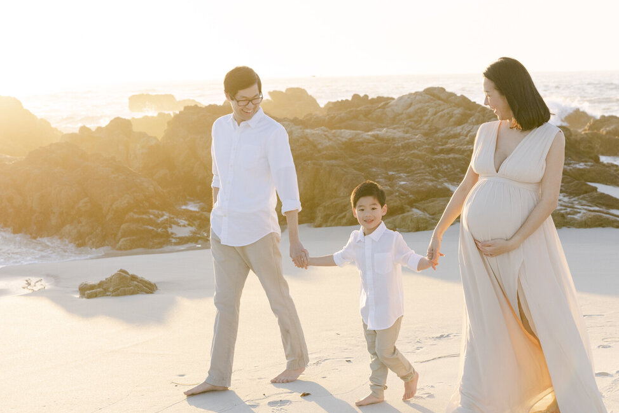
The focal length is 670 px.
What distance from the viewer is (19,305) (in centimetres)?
673

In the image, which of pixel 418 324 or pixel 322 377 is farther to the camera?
pixel 418 324

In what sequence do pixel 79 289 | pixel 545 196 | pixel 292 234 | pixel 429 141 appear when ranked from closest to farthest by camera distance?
pixel 545 196 → pixel 292 234 → pixel 79 289 → pixel 429 141

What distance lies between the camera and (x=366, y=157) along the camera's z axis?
12.9 m

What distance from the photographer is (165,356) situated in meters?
4.92

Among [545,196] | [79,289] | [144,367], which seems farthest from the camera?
[79,289]

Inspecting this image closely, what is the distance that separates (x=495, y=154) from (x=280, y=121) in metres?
11.8

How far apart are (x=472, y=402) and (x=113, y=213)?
9.47 m

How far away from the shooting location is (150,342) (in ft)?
17.5

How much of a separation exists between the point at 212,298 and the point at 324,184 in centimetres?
548

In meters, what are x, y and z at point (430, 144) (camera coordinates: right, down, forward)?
(2.51, -1.29, 13.98)

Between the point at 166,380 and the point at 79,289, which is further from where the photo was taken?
the point at 79,289

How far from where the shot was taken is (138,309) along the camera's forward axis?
6.51 metres

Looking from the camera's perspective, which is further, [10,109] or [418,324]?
[10,109]

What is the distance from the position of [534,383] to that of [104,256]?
8558 mm

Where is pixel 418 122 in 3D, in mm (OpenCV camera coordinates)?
(2651, -2045, 16426)

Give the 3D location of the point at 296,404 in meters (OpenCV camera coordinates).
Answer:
(-0.07, 1.10, 3.72)

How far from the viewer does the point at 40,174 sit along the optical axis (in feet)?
41.4

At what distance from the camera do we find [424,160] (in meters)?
12.7

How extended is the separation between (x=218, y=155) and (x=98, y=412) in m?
1.63

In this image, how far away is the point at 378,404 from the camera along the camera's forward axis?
3657 mm

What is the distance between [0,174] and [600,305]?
11245 millimetres

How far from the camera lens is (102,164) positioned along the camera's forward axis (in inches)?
507
